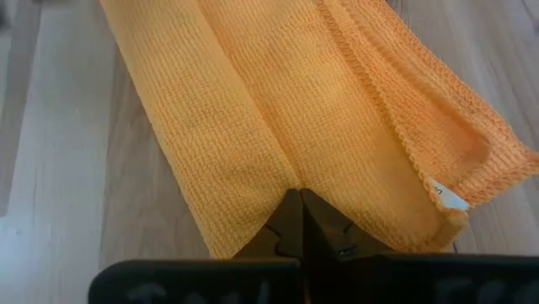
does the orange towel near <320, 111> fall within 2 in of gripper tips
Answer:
Yep.
